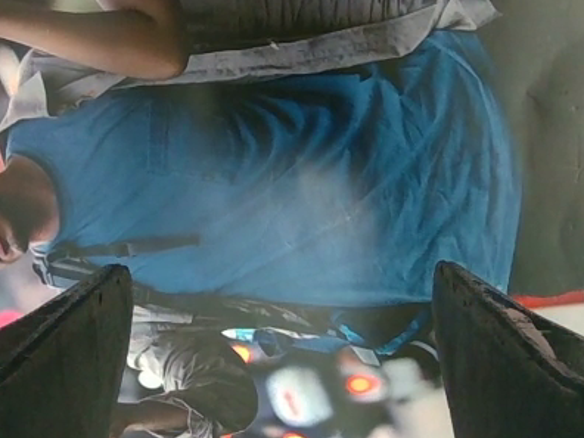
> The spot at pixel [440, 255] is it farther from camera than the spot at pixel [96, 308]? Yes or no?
yes
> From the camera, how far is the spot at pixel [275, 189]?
roughly 177 mm
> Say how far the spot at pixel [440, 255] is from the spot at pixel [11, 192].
roughly 125 mm
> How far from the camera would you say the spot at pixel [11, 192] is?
roughly 182 mm
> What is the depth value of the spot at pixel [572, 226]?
roughly 178 mm
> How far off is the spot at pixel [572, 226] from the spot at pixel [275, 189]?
roughly 84 mm
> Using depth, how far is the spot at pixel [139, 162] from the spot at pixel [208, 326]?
roughly 57 mm
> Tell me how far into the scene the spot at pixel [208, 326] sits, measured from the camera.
roughly 200 mm
